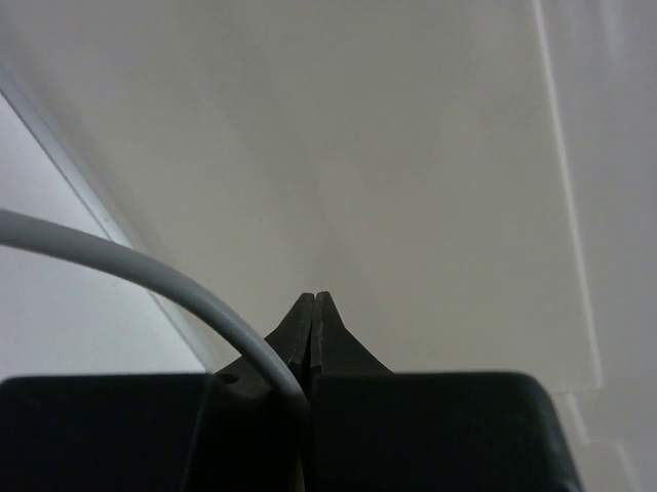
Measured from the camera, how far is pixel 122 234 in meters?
0.56

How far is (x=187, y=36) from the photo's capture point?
16.39 inches

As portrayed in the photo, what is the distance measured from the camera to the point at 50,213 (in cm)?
46.8

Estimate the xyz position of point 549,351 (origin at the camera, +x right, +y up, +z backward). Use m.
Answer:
(0.292, -0.136, -0.537)

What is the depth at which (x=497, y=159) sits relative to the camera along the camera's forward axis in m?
0.42

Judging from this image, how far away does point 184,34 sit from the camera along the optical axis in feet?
1.36

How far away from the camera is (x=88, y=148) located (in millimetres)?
521

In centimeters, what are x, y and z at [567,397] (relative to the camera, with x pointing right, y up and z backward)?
(33.6, -21.1, -57.0)

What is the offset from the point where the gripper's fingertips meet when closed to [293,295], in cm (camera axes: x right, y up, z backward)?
(-4.8, -4.7, -42.7)

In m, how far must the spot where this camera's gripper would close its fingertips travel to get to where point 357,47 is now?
0.32

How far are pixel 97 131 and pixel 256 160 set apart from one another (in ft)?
0.69

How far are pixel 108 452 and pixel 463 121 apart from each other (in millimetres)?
430

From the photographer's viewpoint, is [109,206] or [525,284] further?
[109,206]

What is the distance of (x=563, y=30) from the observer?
1.171ft

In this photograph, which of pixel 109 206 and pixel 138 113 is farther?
pixel 109 206

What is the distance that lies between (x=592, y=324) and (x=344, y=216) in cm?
33.9

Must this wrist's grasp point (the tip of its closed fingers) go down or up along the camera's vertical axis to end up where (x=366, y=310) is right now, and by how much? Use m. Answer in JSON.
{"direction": "down", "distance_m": 0.065}

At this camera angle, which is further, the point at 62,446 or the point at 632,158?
the point at 632,158

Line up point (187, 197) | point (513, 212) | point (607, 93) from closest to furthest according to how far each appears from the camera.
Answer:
point (607, 93)
point (513, 212)
point (187, 197)

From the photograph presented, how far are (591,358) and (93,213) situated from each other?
680mm

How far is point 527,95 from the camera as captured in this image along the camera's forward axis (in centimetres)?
38.5

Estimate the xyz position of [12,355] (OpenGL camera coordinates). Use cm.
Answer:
(-31.7, -10.6, -40.0)

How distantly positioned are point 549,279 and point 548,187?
12.1cm

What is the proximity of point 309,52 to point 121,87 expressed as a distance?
0.23 meters

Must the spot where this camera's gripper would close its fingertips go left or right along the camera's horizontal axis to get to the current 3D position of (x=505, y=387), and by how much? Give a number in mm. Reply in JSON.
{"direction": "right", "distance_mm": 20}

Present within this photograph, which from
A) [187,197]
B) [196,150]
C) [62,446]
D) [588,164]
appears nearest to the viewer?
[62,446]

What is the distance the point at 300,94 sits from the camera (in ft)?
1.39
